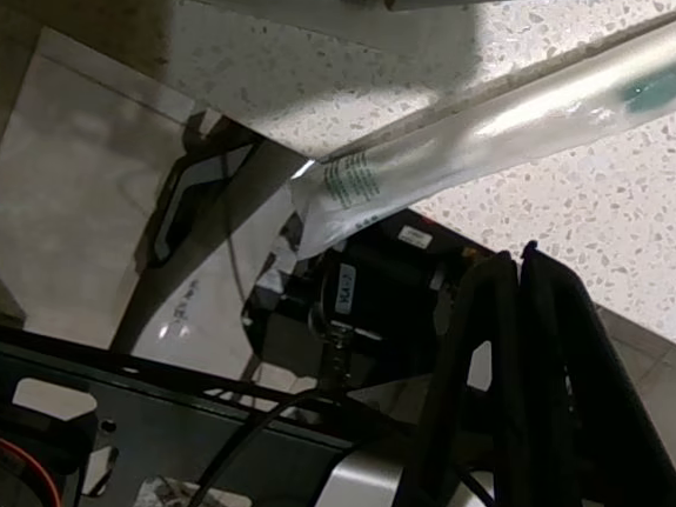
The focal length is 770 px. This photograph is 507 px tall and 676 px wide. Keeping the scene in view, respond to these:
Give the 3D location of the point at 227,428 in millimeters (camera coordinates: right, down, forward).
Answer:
(-54, 88, 386)

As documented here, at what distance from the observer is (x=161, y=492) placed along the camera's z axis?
397mm

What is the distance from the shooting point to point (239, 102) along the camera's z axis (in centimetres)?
28.1

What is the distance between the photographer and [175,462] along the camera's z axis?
1.281 ft

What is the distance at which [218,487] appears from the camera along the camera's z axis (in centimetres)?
39.5

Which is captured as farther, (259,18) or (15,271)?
(15,271)

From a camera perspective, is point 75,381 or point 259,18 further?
point 75,381

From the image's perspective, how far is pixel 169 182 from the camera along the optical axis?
1.26m

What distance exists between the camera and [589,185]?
0.970 feet

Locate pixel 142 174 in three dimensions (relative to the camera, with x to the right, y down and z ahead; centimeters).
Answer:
(-30.7, -12.2, 130.8)

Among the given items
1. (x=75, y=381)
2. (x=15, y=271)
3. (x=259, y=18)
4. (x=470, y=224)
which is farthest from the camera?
(x=15, y=271)

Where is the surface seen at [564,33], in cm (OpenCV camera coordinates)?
(7.9, -7.7, 26.6)

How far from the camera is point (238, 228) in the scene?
1.03m

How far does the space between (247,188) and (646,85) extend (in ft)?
2.65

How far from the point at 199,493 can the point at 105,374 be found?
0.08 meters

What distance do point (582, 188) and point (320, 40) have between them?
0.377 ft

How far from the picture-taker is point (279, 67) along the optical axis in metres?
0.28

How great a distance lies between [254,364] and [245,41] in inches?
36.10

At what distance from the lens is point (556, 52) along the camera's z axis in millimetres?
269

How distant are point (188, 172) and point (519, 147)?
918 millimetres

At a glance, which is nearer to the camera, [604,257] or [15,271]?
[604,257]

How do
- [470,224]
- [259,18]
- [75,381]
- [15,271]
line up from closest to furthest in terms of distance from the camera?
[259,18]
[470,224]
[75,381]
[15,271]

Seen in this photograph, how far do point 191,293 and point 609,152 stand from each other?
84.7cm
